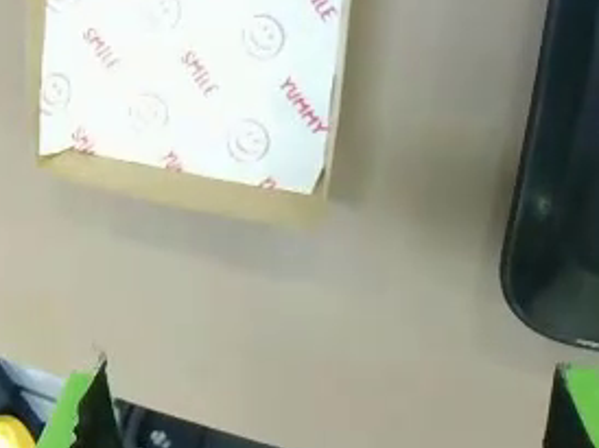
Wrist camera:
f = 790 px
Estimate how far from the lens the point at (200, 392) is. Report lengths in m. 0.385m
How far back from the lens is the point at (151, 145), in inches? 13.2in
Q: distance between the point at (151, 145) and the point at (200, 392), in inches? 5.0in
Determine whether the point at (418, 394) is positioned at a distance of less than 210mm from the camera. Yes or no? No
